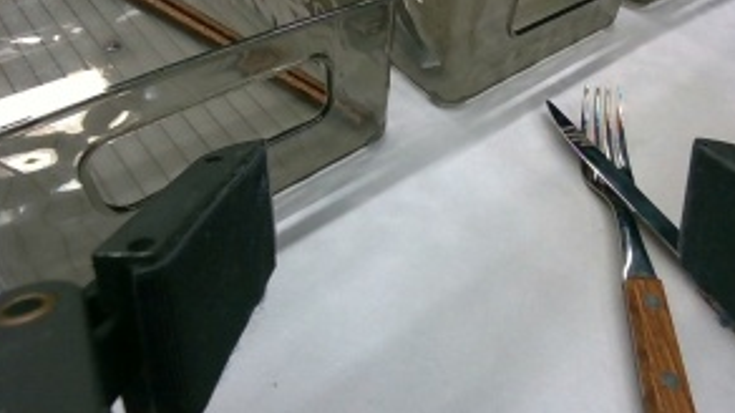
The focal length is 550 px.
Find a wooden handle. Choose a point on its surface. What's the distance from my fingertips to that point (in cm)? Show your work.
Where the fingertips would meet: pixel (481, 167), depth ≈ 11.4 cm
Wooden handle: pixel (673, 401), depth ≈ 16.8 cm
Forward = object depth - fingertip depth = 16.8 - 11.4 = 5.4 cm
Right of the fingertips ≈ 6.4 cm
Down from the fingertips ≈ 7.6 cm
Distance = sqrt(forward^2 + right^2 + down^2) = sqrt(5.4^2 + 6.4^2 + 7.6^2) = 11.3 cm
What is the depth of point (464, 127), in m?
0.264
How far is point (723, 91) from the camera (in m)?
0.308
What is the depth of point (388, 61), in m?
0.220
